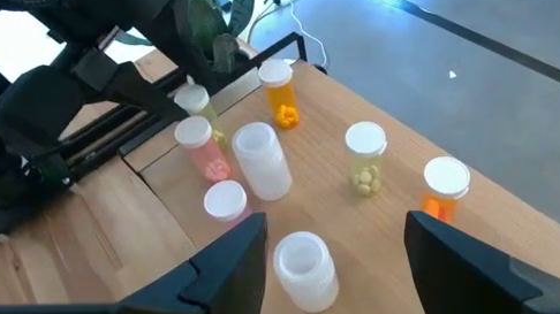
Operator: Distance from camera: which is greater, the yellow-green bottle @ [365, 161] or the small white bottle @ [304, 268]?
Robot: yellow-green bottle
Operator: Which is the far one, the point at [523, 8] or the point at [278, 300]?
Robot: point at [523, 8]
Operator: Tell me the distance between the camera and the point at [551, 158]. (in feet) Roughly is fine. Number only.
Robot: 4
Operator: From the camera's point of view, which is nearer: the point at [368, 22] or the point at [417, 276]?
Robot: point at [417, 276]
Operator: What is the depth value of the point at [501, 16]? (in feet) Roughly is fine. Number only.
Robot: 6
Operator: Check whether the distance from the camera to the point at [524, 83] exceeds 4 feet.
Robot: yep
